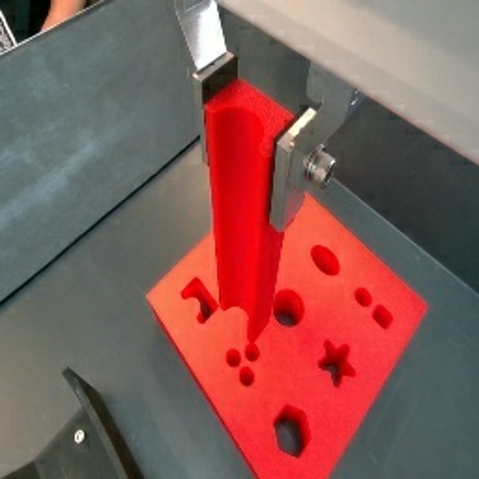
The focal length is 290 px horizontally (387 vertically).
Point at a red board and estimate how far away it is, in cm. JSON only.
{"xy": [350, 319], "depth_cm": 31.5}
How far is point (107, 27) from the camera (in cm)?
44.8
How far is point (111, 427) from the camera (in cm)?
29.4
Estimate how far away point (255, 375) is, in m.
0.292
